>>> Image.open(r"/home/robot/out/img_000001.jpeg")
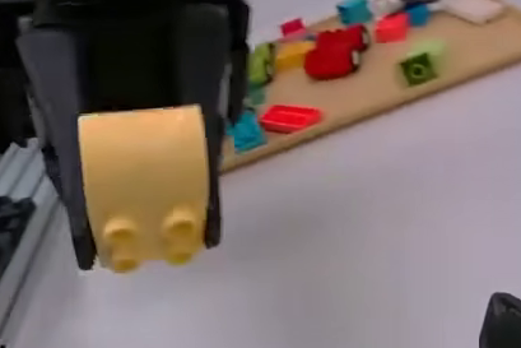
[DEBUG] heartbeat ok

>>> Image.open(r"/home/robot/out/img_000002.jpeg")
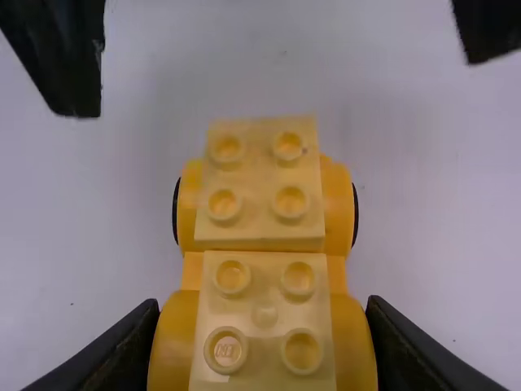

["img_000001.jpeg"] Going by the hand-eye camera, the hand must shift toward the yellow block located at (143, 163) up.
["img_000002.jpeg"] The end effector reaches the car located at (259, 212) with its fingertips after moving 0.1 cm to the left, 3.5 cm up and 0.1 cm forward.
